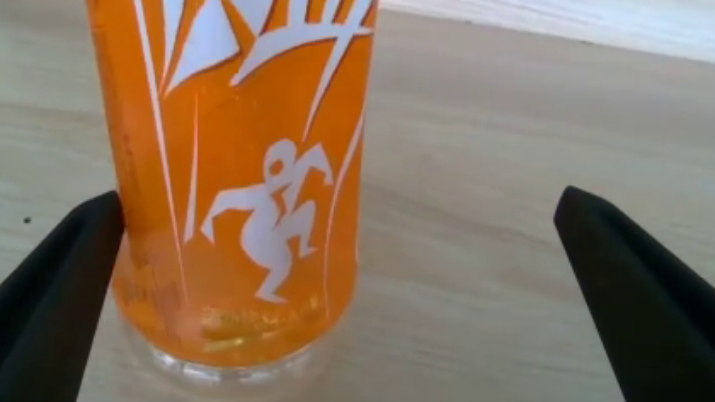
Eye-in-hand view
From where this photo was taken, how far away is the bottle located at (239, 145), in cm? No need to be exact.
The bottle located at (239, 145) is at a depth of 10cm.
From this vantage point, how far off is pixel (295, 234), in cm? No need to be exact.
Pixel (295, 234) is at a depth of 12cm.
closer to camera: pixel (308, 159) or pixel (60, 336)?
Of pixel (308, 159) and pixel (60, 336), the camera is closer to pixel (60, 336).
Tell which is farther away: pixel (128, 368) or pixel (680, 321).
When pixel (128, 368) and pixel (680, 321) are compared by camera distance, the farther is pixel (128, 368).
How far from pixel (171, 174) is pixel (305, 108), in cm? No need to be exact.
As the crow flies, pixel (305, 108) to pixel (171, 174) is 3cm.
What's the distance from my viewpoint to pixel (171, 174), in cm? No need to be exact.
Pixel (171, 174) appears at a camera distance of 10cm.
What is the distance between the camera and pixel (305, 108), in cm? No need to be exact.
Measured from the camera, pixel (305, 108) is 10cm away.
